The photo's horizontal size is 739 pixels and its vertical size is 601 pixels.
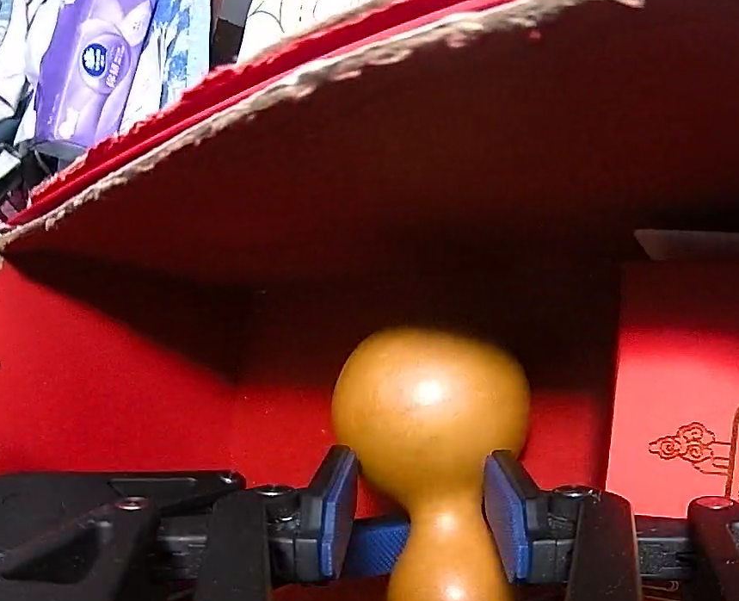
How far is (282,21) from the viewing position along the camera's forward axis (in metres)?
0.348

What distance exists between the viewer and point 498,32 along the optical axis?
0.243 ft

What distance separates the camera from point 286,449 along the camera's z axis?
0.905 ft

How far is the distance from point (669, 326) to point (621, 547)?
2.76 inches

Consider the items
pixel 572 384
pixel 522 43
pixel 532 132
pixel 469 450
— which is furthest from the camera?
pixel 572 384

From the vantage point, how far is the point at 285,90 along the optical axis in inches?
3.78

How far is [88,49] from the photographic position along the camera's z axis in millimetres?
486

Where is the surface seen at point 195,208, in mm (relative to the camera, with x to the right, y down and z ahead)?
(-46, -24, 164)

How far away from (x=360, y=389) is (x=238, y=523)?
6.3 centimetres

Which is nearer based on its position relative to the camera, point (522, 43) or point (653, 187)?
point (522, 43)

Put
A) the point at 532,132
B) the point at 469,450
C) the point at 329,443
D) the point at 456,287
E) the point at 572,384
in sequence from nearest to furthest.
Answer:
the point at 532,132, the point at 469,450, the point at 572,384, the point at 456,287, the point at 329,443

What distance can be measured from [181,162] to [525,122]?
0.071 m

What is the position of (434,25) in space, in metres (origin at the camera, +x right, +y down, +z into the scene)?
(0.008, -0.036, 0.077)

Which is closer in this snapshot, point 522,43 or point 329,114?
point 522,43

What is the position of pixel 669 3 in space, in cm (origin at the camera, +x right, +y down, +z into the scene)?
(3.3, -3.4, 6.1)

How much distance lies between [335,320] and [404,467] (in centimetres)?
13.3

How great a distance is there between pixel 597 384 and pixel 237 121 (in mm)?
133

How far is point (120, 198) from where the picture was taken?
15.7cm

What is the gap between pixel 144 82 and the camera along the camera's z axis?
496mm

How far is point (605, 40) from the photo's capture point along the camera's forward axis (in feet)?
0.235

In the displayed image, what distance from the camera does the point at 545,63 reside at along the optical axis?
0.261ft

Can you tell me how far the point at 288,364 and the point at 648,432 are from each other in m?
0.181
